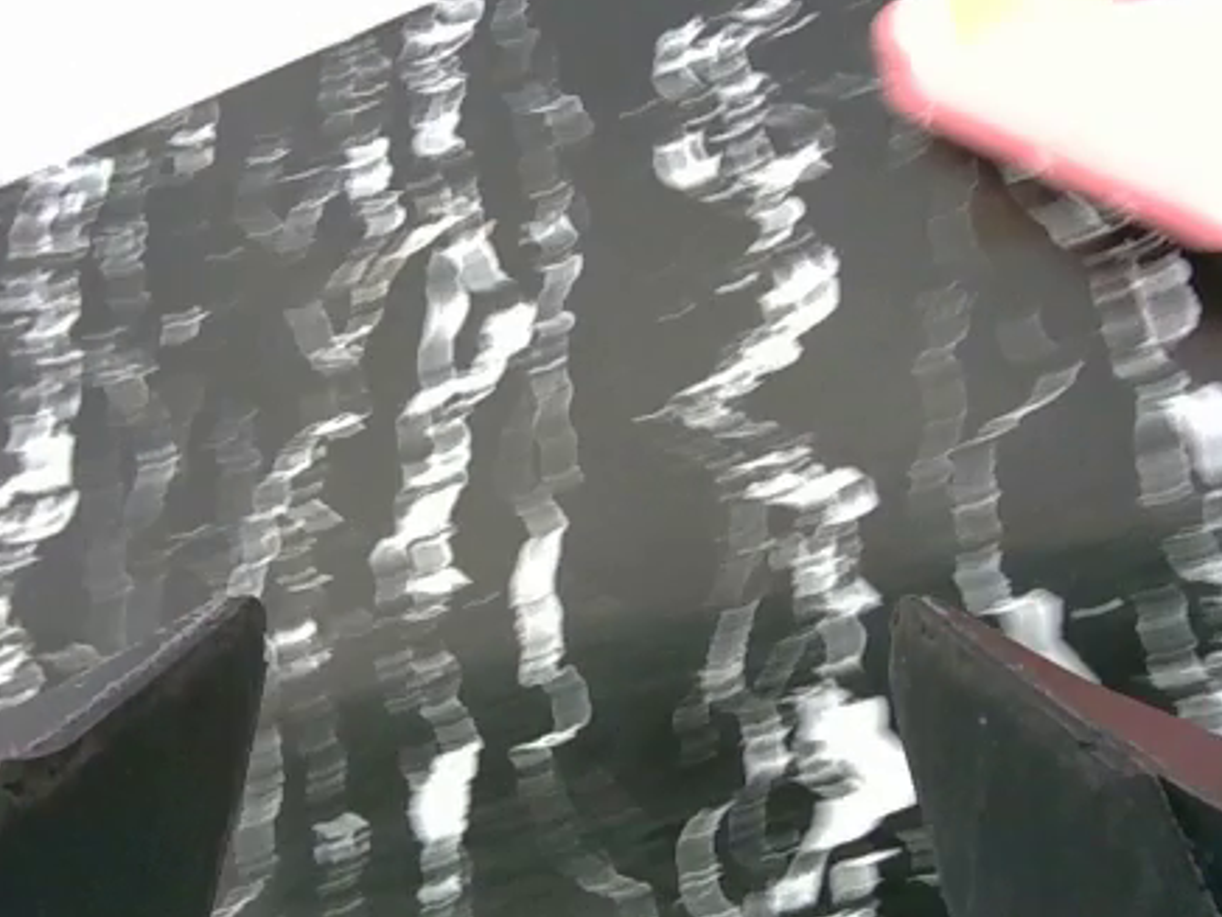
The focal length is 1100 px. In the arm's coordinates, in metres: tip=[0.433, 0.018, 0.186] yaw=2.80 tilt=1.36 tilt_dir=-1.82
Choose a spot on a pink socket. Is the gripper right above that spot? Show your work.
Pink socket: at (1192, 79)
Where the gripper would land: (832, 824)
Offset right in the picture: about 0.123 m
Offset up in the picture: about 0.171 m
Picture right, in the arm's axes = (cos(yaw), sin(yaw)) = (cos(2.80), sin(2.80)) = (-0.942, 0.335)
Picture up, in the arm's axes = (-sin(yaw), cos(yaw)) = (-0.335, -0.942)
Move = offset right * picture right + offset up * picture up = 0.123 * (-0.942, 0.335) + 0.171 * (-0.335, -0.942) = (-0.173, -0.120) m
Goal = tip + move = (0.433, 0.018) + (-0.173, -0.120) = (0.260, -0.102) m
Length of the move = sqrt((-0.173)^2 + (-0.120)^2) = 0.211 m
Lined up (within 0.02 m)? 0.211 >= 0.02, so no
